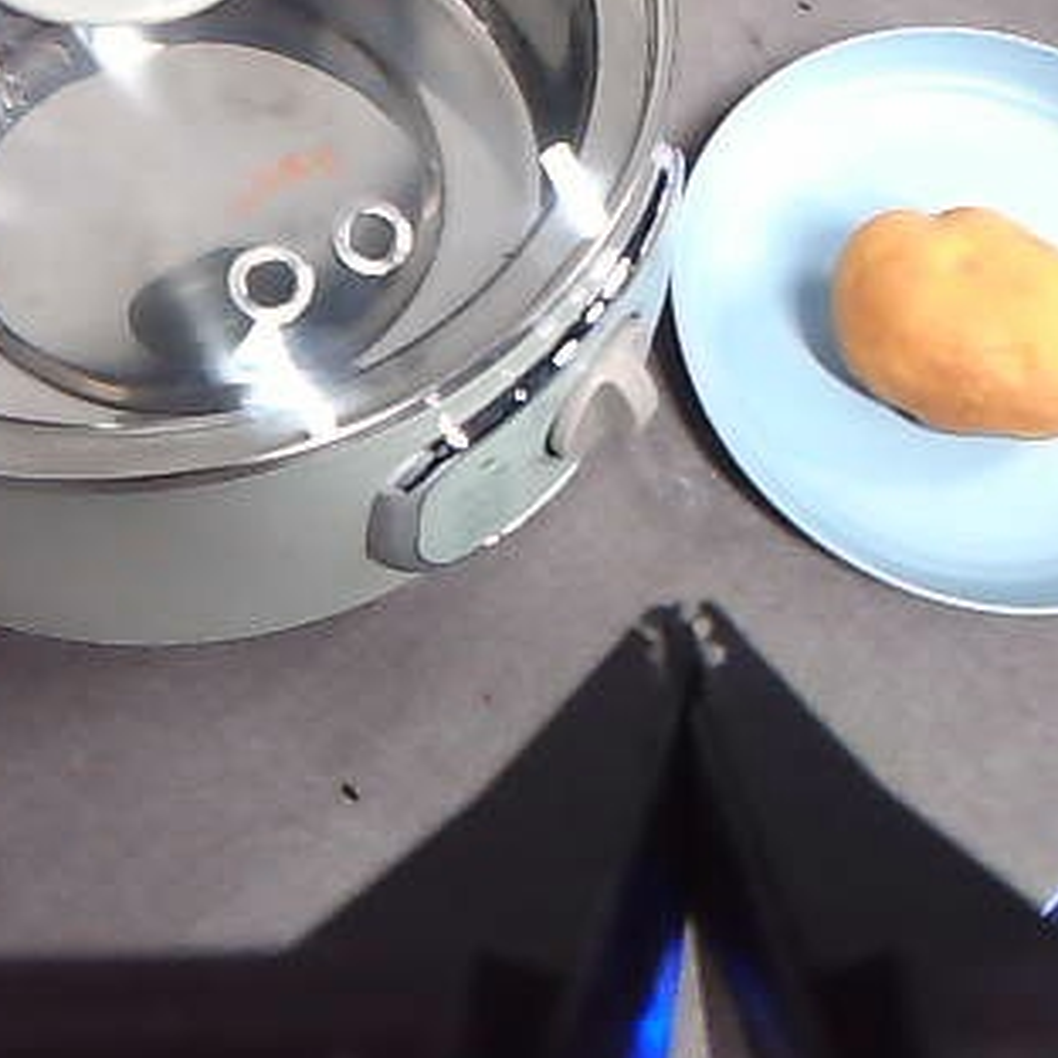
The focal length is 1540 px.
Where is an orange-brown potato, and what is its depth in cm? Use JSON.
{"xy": [971, 323], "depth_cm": 43.7}
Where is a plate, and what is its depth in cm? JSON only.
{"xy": [934, 120], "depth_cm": 52.0}
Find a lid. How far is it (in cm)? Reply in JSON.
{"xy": [127, 11], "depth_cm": 30.8}
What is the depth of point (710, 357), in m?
0.468
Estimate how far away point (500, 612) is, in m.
0.439
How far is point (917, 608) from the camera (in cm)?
45.6
